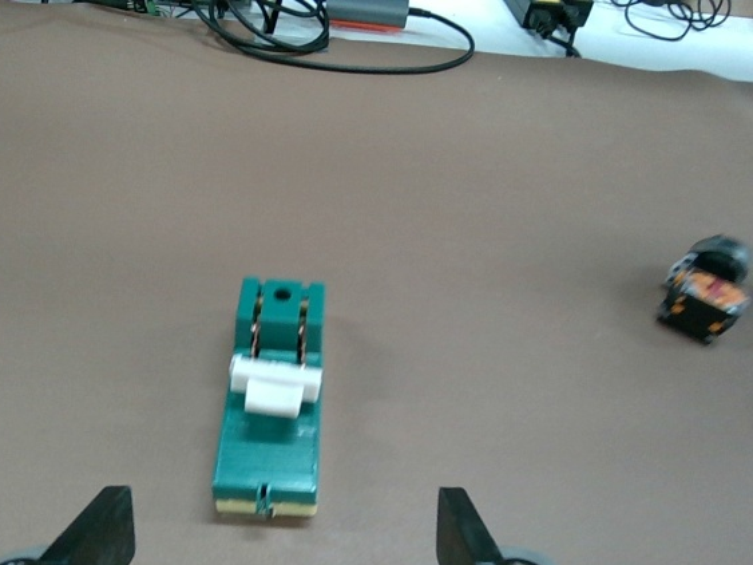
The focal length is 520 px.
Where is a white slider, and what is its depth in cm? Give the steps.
Position in the image: (276, 387)
Edges: (230, 381), (319, 395)
Size in pixels = sqrt((319 - 230)^2 + (395 - 381)^2) = 90 px
Real size ≈ 3.8 cm
Depth = focal length * real size / size in pixels = 520 * 3.8 / 90 = 22.0 cm
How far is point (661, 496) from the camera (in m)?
0.250
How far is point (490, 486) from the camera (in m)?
0.247
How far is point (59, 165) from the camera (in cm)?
38.0
